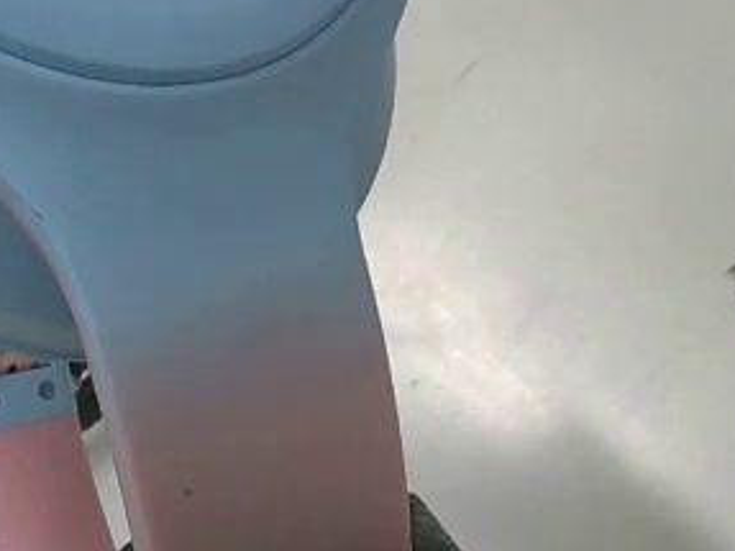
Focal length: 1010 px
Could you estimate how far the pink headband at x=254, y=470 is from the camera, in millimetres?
94

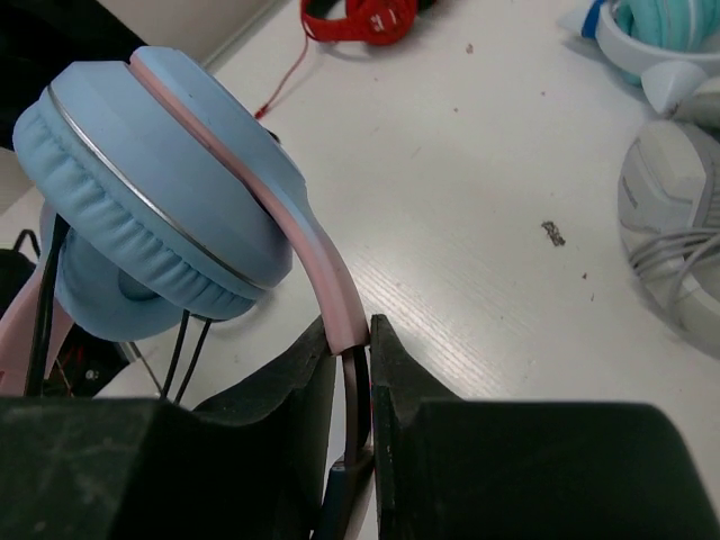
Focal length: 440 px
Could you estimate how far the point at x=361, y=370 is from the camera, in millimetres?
115

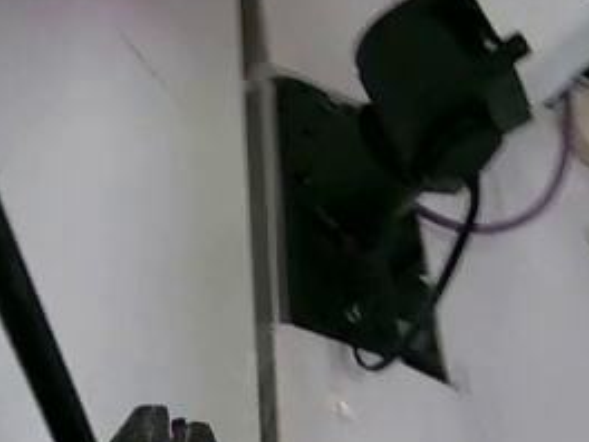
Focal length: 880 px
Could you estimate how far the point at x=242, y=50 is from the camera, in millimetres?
613

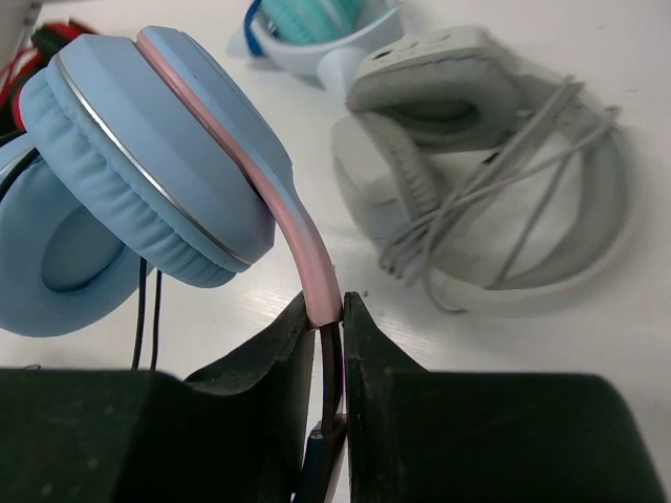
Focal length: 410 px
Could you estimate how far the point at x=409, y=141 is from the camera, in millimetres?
259

